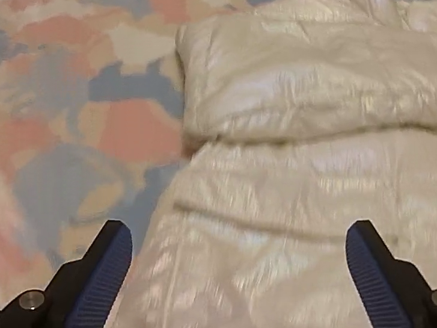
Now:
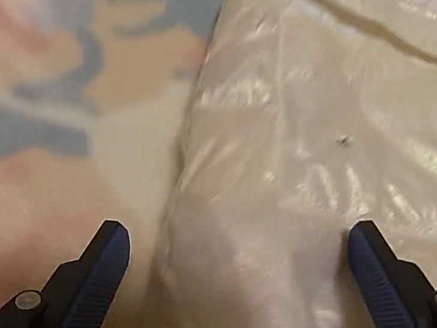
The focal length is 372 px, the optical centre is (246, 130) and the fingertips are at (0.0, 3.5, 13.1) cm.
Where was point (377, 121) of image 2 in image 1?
[261, 325]
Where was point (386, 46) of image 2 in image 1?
[288, 241]
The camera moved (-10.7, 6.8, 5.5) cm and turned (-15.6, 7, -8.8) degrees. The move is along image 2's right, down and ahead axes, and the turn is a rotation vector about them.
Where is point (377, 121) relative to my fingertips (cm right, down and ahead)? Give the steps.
In image 1: (261, 325)
Lens distortion: significant, but it mostly cancels in the depth
With the camera's turn undone = (261, 325) rotated by (15.6, -7, 8.8) degrees = (196, 207)
Disparity in x = 196 - 377 = -181 px
Pixels from centre = 196 - 246 = -50 px
Depth = (focal length · move right - pixels from centre · move ahead) / disparity = (372 · (-10.7) - (-50) · 5.5) / (-181) = (-3980.4 - (-275)) / (-181) = -3705.4 / (-181) = 20.5 cm
Right of the camera ≈ 7.5 cm
Down from the camera ≈ -0.5 cm
From the fingertips = (right, down, depth) - fingertips = (7.5, -0.5, 20.5) - (0.0, 3.5, 13.1) = (7.5, -4.0, 7.4) cm
Between the fingers? no
